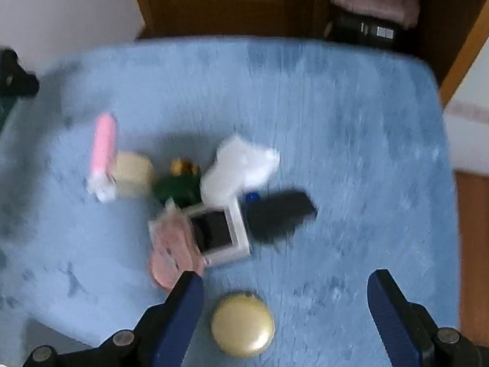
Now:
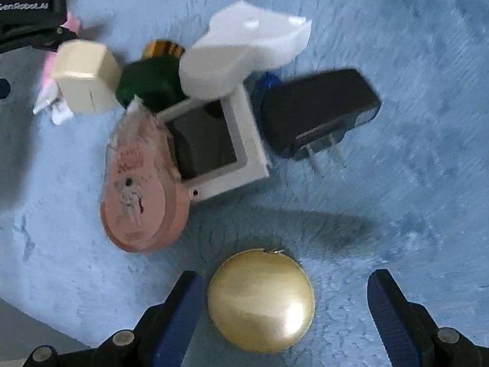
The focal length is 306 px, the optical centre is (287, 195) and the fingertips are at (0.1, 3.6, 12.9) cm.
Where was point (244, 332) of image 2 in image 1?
[230, 343]
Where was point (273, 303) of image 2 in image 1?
[249, 327]
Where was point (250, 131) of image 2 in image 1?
[240, 228]
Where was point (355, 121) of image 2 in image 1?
[302, 221]
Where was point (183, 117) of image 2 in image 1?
[201, 216]
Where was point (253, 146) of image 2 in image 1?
[242, 236]
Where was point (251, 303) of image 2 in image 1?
[236, 325]
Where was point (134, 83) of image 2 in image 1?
[169, 189]
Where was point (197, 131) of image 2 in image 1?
[209, 225]
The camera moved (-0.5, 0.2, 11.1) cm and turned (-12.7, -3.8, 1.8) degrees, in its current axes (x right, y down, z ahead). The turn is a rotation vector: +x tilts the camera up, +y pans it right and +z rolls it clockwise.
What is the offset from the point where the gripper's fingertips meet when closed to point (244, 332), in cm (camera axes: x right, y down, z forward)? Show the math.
Match in image 1: (230, 343)
Lens distortion: too large to triangulate
Estimated depth ≈ 13.6 cm
Right of the camera ≈ -2.1 cm
Down from the camera ≈ 6.6 cm
Offset = (right, down, depth) - fingertips = (-2.1, 6.6, 13.6) - (0.1, 3.6, 12.9) = (-2.2, 3.0, 0.7) cm
Would the fingertips close on that exact spot? no
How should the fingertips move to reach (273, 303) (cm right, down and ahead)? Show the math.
Match in image 1: (249, 327)
Lens distortion: too large to triangulate
Estimated depth ≈ 13.7 cm
Right of the camera ≈ -0.6 cm
Down from the camera ≈ 5.1 cm
Offset = (right, down, depth) - fingertips = (-0.6, 5.1, 13.7) - (0.1, 3.6, 12.9) = (-0.7, 1.5, 0.8) cm
Would the fingertips close on that exact spot? maybe
